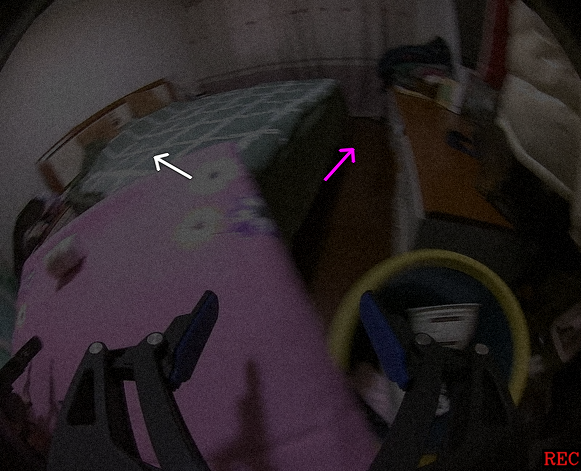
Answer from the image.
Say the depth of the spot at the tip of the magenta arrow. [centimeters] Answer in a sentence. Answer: I'd say 190.6cm.
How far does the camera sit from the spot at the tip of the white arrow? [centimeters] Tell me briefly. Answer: 95.3cm or so.
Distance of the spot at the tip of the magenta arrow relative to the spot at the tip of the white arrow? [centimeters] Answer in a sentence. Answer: My estimate is 164.5cm.
